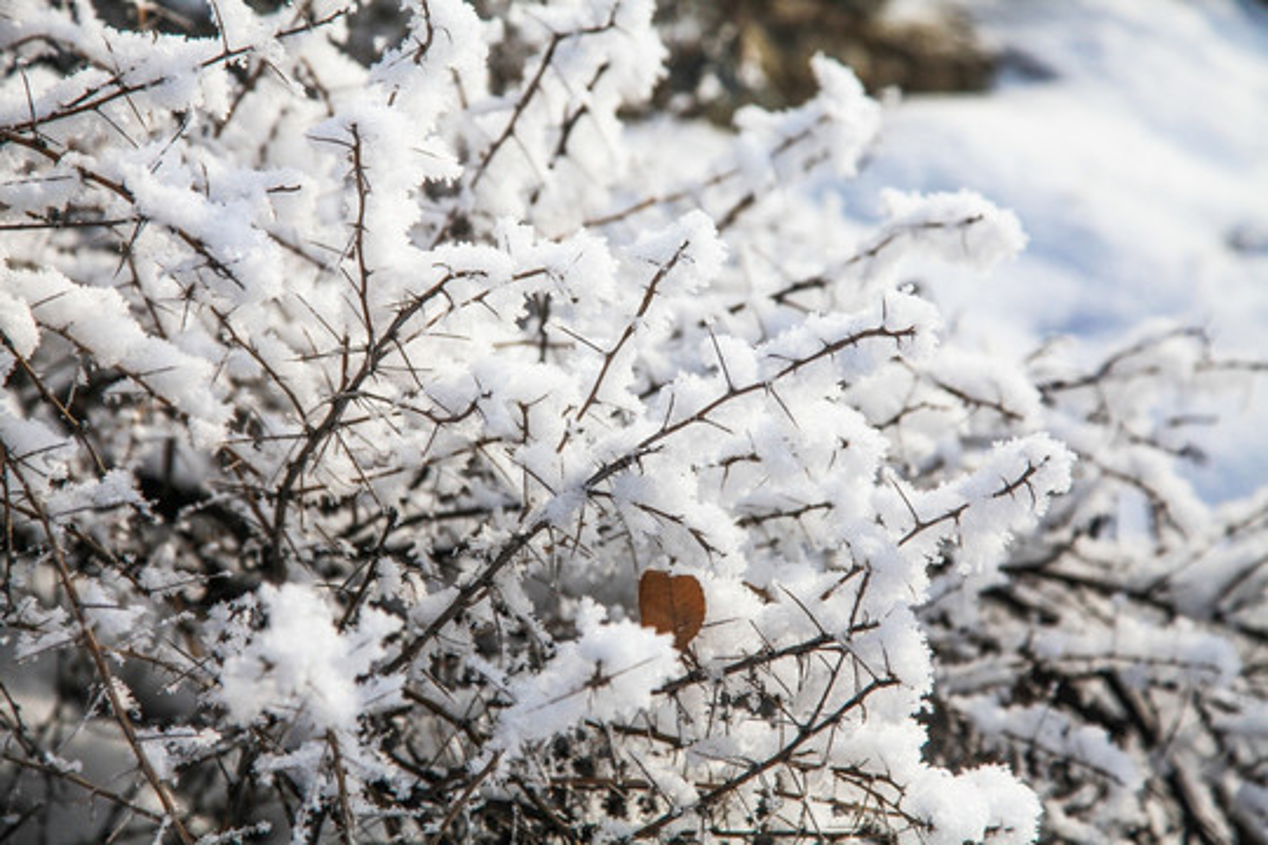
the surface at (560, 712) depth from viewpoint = 39.9 cm
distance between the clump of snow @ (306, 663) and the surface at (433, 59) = 26.8 cm
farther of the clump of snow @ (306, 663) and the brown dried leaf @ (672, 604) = the brown dried leaf
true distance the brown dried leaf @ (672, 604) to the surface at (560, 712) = 9.5 cm
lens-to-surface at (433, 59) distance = 50.0 cm
